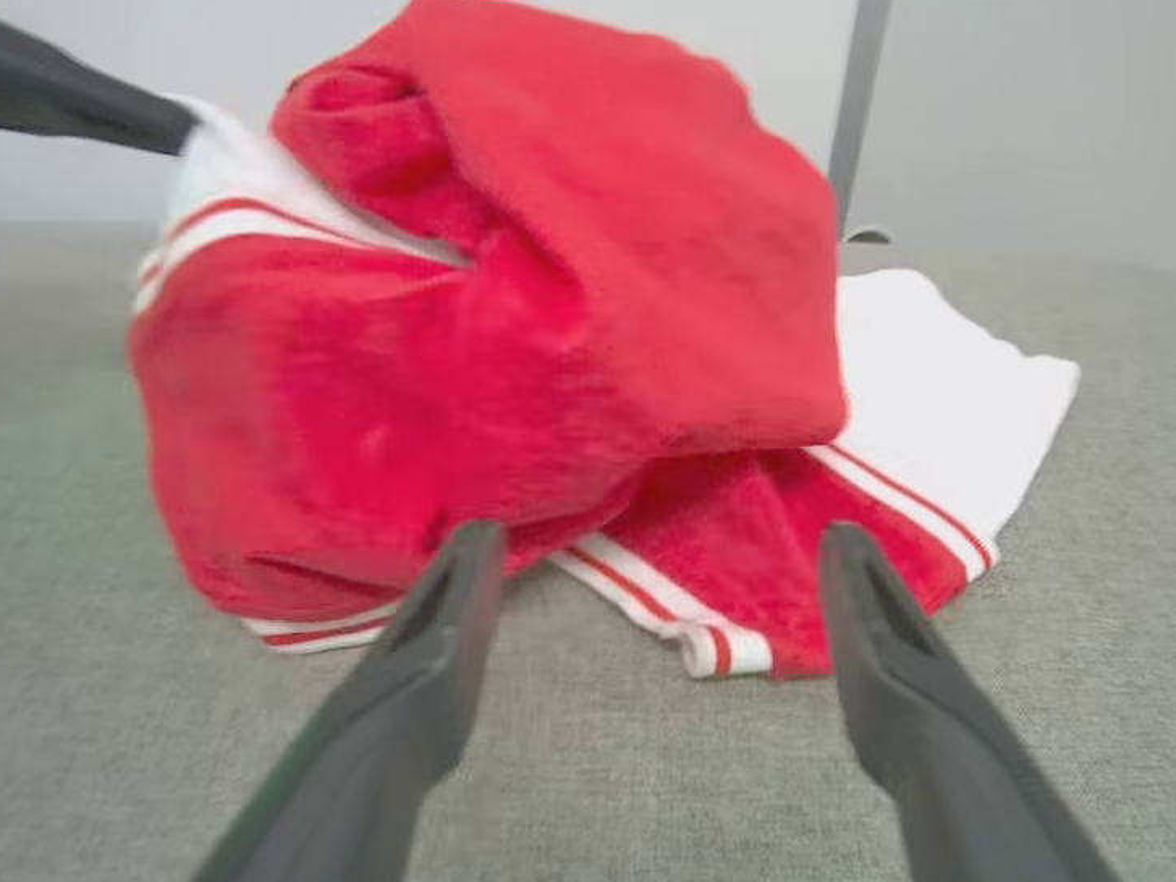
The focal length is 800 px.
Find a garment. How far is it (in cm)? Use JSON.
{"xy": [524, 326], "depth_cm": 16.0}
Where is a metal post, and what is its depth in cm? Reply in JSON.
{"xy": [874, 21], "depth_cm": 55.6}
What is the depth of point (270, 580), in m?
0.177
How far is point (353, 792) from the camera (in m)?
0.069
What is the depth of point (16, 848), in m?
0.156
